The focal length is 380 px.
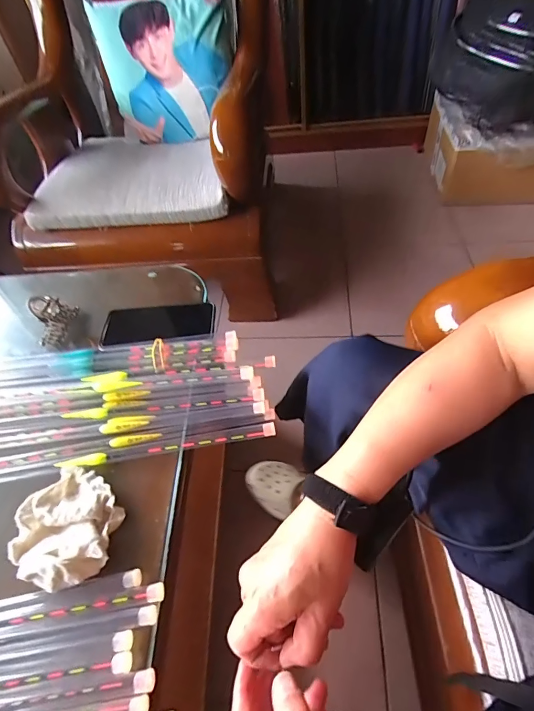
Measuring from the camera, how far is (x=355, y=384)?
41.5 cm

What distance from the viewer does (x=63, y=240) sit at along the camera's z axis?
41.09 inches

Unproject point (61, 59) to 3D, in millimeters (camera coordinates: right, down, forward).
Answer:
(-630, -910, 1176)

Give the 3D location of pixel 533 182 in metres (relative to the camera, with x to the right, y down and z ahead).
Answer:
(0.888, -0.576, 1.277)

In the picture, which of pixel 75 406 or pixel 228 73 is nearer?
pixel 75 406

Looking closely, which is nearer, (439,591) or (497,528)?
(497,528)

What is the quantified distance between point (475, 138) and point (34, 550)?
1.491 m

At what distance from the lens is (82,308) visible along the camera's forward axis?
629 millimetres

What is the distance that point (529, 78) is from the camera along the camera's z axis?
1.010 metres

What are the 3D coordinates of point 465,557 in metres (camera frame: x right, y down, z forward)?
(0.218, 0.223, 0.421)

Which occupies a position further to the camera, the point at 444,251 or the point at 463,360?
the point at 444,251

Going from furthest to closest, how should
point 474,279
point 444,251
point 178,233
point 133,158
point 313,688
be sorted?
point 444,251, point 133,158, point 178,233, point 474,279, point 313,688

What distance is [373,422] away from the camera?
326 mm

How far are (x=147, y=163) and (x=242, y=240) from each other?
0.360 meters

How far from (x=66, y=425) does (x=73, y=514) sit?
0.395 feet

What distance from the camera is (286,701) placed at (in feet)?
0.833

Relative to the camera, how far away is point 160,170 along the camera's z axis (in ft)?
3.403

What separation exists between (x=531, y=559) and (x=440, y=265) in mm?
1207

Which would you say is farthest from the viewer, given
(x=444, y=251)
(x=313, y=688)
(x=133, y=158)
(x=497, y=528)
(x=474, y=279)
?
(x=444, y=251)

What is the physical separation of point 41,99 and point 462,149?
4.196 ft

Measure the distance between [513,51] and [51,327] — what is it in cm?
131.3

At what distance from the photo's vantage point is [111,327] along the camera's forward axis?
1.931ft

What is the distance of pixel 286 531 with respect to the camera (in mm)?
308
